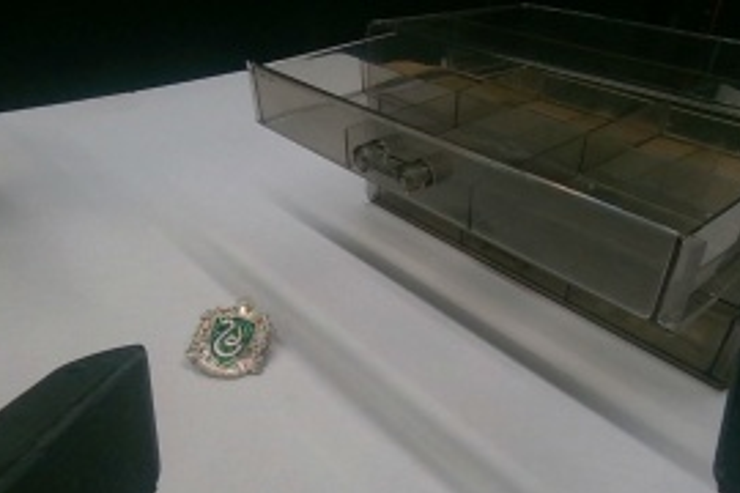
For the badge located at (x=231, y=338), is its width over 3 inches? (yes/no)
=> no
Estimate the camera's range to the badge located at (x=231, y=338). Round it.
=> Depth: 10 inches.
